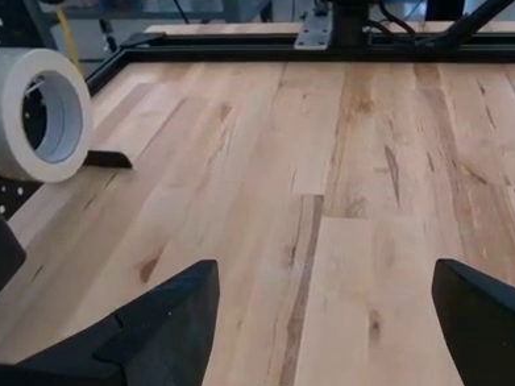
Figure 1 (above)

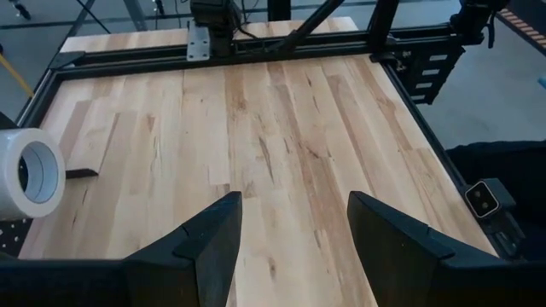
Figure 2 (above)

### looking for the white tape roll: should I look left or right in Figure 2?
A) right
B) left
B

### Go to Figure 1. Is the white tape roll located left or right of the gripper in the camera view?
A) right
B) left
B

